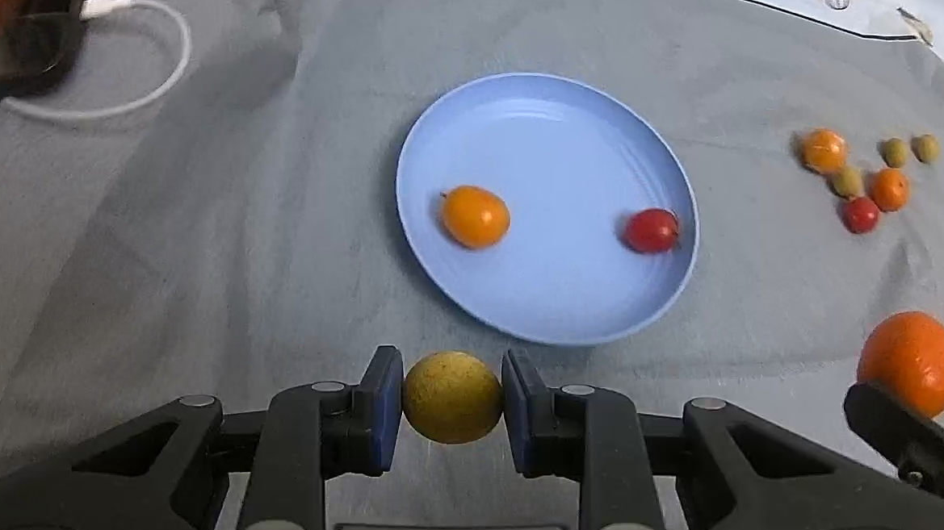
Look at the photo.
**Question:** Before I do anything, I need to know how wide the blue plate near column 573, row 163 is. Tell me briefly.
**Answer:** 189 mm, roughly.

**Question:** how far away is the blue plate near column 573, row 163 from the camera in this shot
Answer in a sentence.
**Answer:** It's about 386 mm away.

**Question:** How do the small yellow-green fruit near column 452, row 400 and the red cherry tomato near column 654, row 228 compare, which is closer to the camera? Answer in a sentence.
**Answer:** That's the small yellow-green fruit.

